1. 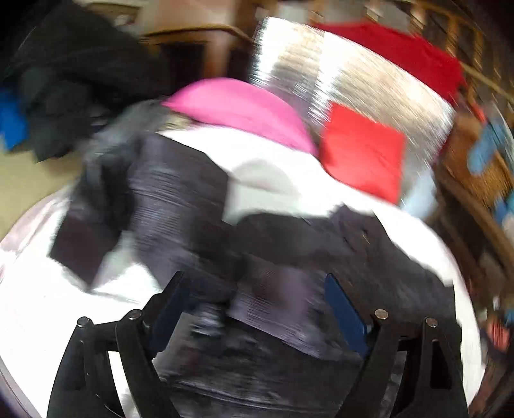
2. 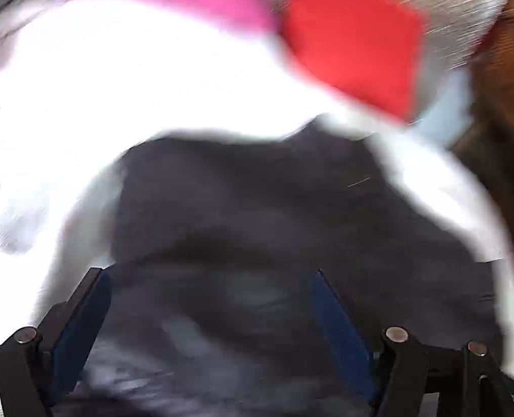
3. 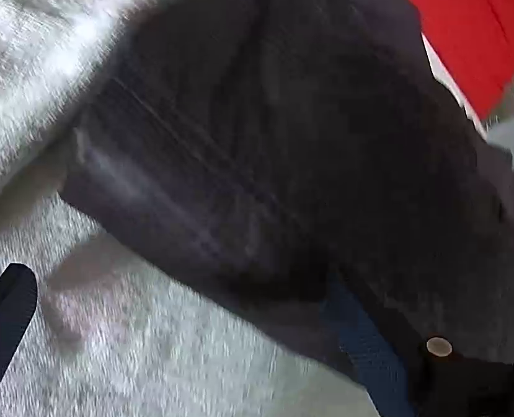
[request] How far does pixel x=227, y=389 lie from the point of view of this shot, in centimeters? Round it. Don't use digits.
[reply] Fifteen centimetres
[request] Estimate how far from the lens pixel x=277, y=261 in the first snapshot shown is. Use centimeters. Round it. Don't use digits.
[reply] Twenty-eight centimetres
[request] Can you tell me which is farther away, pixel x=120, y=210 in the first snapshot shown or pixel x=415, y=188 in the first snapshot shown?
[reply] Pixel x=415, y=188 in the first snapshot shown
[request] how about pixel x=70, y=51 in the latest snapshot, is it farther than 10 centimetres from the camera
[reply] Yep
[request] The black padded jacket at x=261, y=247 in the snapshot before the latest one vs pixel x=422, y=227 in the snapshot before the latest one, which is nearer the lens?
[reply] The black padded jacket at x=261, y=247 in the snapshot before the latest one
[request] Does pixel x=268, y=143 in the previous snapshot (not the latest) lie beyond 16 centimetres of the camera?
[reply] Yep
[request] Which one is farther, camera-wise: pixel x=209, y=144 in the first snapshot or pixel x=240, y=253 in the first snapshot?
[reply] Pixel x=209, y=144 in the first snapshot
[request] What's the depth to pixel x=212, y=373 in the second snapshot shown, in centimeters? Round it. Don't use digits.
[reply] Fifteen centimetres
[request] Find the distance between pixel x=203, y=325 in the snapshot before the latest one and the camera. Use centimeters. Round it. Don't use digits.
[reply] Sixteen centimetres
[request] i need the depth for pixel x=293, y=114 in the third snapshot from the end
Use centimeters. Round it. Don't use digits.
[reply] Forty-eight centimetres
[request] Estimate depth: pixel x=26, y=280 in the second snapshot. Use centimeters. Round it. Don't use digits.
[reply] Sixteen centimetres
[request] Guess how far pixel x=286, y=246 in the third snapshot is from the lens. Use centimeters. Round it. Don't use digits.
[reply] Twelve centimetres
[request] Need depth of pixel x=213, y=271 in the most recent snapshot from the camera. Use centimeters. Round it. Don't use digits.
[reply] Twelve centimetres
